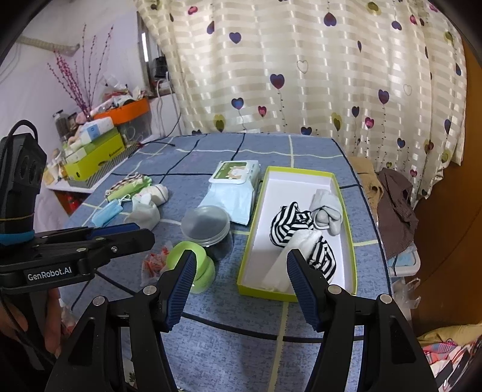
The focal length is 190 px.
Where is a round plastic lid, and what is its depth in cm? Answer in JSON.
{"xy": [205, 225], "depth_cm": 25.4}
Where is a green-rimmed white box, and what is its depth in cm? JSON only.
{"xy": [285, 185], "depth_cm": 39.7}
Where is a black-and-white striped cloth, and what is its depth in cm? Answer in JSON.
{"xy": [290, 219], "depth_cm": 28.6}
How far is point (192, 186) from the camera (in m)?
0.426
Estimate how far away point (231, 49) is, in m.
0.495
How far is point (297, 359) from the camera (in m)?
0.151
